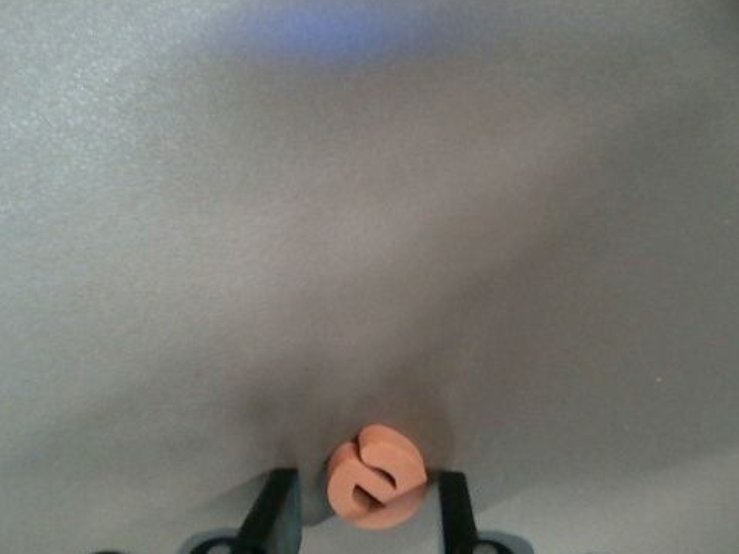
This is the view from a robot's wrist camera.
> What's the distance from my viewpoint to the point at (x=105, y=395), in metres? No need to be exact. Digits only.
0.15
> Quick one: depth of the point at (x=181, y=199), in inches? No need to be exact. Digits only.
5
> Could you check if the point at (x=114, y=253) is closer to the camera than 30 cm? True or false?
True.
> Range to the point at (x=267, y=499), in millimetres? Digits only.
142
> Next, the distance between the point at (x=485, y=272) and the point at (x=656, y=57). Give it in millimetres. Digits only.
59
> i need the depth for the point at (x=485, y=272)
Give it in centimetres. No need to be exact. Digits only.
14
